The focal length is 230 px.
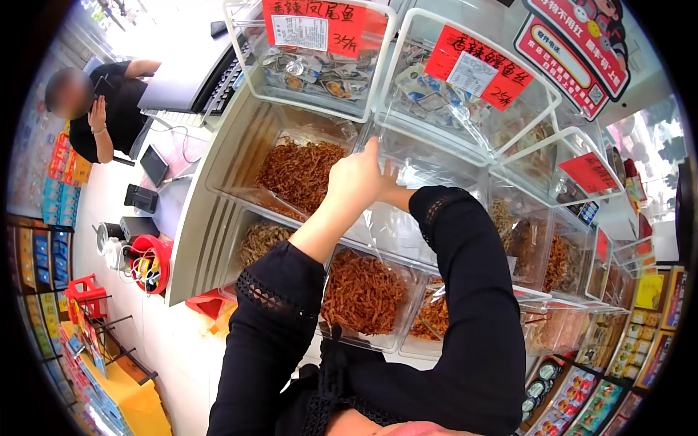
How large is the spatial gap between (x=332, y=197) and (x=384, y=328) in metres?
0.556

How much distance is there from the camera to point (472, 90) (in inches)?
11.46

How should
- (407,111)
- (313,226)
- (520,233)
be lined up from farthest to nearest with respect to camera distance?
(520,233) → (407,111) → (313,226)

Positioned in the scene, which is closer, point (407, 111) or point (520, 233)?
point (407, 111)

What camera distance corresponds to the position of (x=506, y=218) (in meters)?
0.633

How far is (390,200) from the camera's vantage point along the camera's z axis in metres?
0.506

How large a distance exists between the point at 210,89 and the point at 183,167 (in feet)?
0.850

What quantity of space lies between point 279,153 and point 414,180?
1.363ft

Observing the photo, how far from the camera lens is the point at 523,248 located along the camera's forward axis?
588 millimetres

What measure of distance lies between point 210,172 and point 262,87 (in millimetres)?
252

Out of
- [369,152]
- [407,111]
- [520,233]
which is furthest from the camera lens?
[520,233]

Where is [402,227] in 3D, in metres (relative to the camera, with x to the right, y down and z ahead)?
(0.129, 0.033, 0.559)

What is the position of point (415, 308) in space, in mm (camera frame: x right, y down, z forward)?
(200, 294, 637)

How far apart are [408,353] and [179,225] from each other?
2.307 ft

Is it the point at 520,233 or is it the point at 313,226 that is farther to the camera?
the point at 520,233

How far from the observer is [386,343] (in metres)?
0.623

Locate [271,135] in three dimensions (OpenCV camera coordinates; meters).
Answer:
(-0.248, -0.245, 0.642)

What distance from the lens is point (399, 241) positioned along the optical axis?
0.545 m

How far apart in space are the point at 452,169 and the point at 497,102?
27.1 centimetres

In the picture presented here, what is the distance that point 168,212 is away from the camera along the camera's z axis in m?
0.467

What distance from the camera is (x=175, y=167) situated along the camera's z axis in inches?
18.68

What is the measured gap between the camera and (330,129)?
1.958 ft

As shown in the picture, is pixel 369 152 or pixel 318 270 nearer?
pixel 318 270
